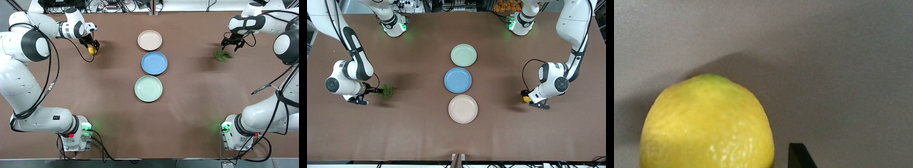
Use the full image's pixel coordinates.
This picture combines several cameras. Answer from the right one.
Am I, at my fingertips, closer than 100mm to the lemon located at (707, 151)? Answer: yes
